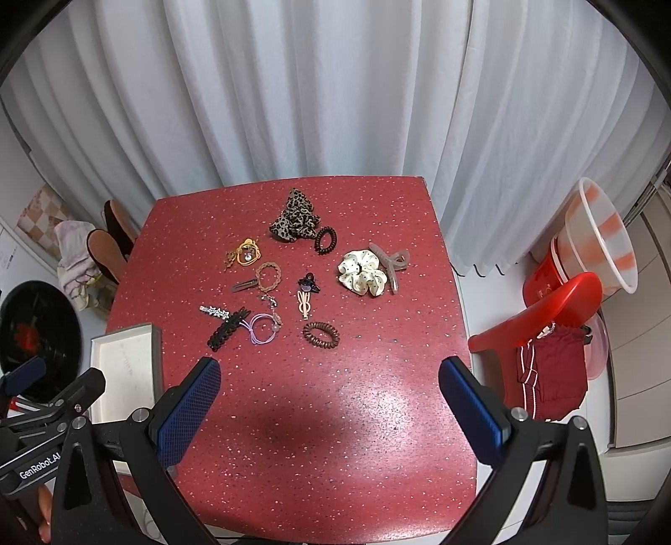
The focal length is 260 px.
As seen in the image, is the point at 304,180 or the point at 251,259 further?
the point at 304,180

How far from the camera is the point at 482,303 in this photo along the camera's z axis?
105.3cm

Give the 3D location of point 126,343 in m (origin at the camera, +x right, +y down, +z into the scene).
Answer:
(-0.430, 0.120, 0.419)

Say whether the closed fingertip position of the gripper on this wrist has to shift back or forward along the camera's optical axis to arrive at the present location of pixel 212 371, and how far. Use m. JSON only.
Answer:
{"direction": "back", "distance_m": 0.028}

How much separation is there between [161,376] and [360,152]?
27.88 inches

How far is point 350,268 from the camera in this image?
433 mm

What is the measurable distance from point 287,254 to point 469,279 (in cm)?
96.9

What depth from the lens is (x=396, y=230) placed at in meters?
0.52

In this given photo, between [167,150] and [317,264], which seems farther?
[167,150]

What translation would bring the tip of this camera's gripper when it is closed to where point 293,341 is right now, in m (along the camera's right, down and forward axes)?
(-0.059, 0.053, 0.290)

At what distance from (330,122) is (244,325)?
0.47m

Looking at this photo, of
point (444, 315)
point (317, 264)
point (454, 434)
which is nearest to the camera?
point (454, 434)

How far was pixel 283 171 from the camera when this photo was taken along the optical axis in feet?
2.11

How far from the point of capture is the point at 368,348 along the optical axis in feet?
1.34

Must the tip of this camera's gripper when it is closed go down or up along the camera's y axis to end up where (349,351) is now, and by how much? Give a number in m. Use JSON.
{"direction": "down", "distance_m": 0.067}

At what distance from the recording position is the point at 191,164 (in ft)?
2.12

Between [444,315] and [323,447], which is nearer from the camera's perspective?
[323,447]

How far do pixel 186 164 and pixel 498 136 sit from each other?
87.4 centimetres

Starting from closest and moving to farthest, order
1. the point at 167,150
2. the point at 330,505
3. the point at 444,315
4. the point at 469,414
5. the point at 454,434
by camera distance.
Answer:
the point at 469,414
the point at 330,505
the point at 454,434
the point at 444,315
the point at 167,150

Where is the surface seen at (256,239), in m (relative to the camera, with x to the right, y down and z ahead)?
(-0.150, -0.101, 0.525)

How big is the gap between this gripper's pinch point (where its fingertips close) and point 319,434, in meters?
0.29

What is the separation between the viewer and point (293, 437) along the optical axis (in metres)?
0.35

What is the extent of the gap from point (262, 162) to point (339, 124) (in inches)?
9.13

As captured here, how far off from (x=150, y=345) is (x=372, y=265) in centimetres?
45.7

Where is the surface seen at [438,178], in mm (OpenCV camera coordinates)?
(304, -300, 624)

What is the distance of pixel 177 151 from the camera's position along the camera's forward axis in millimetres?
575

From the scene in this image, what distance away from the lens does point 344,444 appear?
338 millimetres
